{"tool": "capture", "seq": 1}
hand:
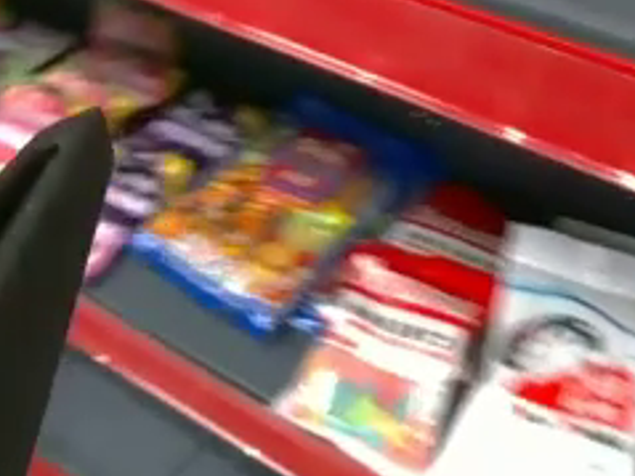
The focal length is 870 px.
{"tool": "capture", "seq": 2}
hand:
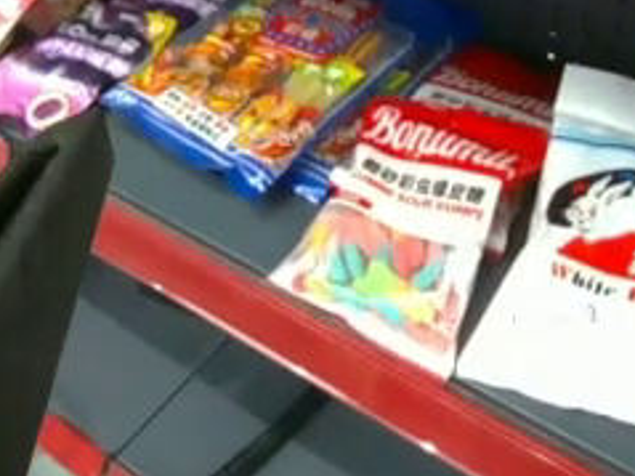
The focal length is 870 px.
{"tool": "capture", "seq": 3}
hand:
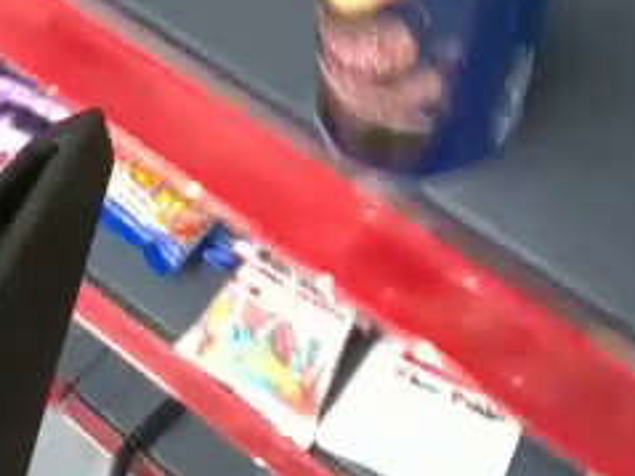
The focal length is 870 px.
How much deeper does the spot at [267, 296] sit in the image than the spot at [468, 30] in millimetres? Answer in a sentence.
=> The depth offset of the spot at [267, 296] relative to the spot at [468, 30] is 494 mm.
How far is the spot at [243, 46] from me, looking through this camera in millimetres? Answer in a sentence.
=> In this image, the depth of the spot at [243, 46] is roughly 299 mm.
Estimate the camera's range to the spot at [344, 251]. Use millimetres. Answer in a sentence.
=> The distance from the camera to the spot at [344, 251] is 284 mm.
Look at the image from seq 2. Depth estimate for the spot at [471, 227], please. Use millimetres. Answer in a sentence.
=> Seen from the camera, the spot at [471, 227] lies at a depth of 525 mm.
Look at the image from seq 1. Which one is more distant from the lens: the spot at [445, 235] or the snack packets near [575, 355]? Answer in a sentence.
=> Of the pair the spot at [445, 235] and the snack packets near [575, 355], the one farther out is the spot at [445, 235].
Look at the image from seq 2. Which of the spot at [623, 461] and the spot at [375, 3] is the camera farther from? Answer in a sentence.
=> Of the spot at [623, 461] and the spot at [375, 3], the more remote from the camera is the spot at [375, 3].
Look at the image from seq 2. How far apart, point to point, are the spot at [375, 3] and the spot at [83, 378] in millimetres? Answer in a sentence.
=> The segment joining the spot at [375, 3] and the spot at [83, 378] has a length of 566 mm.
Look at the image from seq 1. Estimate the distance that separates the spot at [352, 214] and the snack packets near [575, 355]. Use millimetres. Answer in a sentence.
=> In the real scene, the spot at [352, 214] and the snack packets near [575, 355] are separated by 233 mm, point to point.
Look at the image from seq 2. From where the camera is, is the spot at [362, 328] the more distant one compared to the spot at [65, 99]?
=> No
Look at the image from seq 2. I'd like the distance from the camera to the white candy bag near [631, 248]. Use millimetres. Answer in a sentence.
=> The depth at the white candy bag near [631, 248] is 500 mm.
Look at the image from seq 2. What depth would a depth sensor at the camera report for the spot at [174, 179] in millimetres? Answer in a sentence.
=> From the look of it, the spot at [174, 179] is 624 mm from the camera.
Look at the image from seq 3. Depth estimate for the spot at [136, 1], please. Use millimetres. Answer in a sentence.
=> Seen from the camera, the spot at [136, 1] lies at a depth of 311 mm.
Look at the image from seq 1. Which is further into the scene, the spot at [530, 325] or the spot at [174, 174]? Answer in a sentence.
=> Of the spot at [530, 325] and the spot at [174, 174], the one farther from the camera is the spot at [174, 174].
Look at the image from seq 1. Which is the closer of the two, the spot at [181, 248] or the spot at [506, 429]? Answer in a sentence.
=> When the spot at [181, 248] and the spot at [506, 429] are compared by distance to the camera, the closer is the spot at [506, 429].
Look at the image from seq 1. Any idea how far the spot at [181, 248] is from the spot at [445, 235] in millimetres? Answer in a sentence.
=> The vector from the spot at [181, 248] to the spot at [445, 235] has a length of 229 mm.
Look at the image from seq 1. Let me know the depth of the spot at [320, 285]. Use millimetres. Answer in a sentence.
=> The camera sees the spot at [320, 285] at a depth of 744 mm.
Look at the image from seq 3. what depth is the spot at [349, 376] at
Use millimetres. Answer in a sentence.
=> The distance between the lens and the spot at [349, 376] is 670 mm.
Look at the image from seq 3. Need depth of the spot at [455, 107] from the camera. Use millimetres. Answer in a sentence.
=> The distance from the camera to the spot at [455, 107] comes out to 219 mm.
